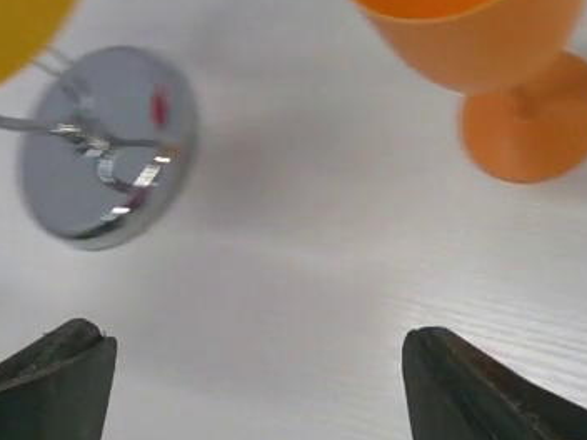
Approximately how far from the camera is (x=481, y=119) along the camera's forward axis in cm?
39.3

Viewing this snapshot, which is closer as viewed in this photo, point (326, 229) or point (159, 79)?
point (326, 229)

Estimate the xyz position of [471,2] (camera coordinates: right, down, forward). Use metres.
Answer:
(0.067, -0.082, 0.277)

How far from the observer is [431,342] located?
134mm

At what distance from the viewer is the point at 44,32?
286 mm

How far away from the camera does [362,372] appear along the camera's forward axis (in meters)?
0.383

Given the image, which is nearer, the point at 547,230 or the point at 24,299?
the point at 547,230

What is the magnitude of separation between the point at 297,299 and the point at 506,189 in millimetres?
129

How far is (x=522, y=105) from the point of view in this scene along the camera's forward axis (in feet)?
1.258

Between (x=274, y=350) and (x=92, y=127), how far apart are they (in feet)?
0.665

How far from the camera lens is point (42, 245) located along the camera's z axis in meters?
0.520

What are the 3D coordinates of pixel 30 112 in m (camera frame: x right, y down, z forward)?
(-0.209, -0.085, 0.567)

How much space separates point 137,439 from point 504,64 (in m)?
0.309

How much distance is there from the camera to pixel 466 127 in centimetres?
39.6

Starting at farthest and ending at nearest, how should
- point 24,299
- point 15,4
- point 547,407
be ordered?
point 24,299
point 15,4
point 547,407

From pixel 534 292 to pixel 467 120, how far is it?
10.1 cm

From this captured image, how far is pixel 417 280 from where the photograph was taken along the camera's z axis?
0.384 m

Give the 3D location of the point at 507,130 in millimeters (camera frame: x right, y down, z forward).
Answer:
(112, -46, 384)

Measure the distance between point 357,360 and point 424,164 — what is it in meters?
0.114

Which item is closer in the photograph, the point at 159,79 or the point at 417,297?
the point at 417,297

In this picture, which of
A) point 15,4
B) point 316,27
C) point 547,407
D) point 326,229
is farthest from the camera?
point 316,27

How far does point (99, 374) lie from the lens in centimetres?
14.4

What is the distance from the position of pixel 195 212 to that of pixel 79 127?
102mm
